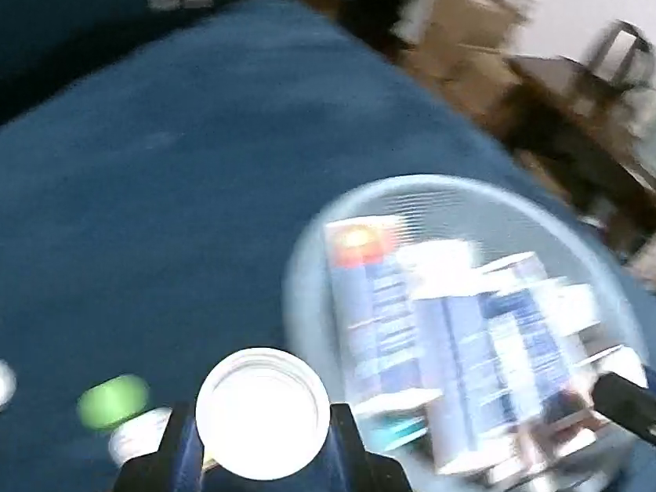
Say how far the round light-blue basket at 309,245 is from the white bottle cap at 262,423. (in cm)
19.0 centimetres
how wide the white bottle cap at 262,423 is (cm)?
3.3 centimetres
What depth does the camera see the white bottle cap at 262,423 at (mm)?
115 millimetres
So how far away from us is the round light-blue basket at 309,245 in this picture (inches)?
11.5 inches
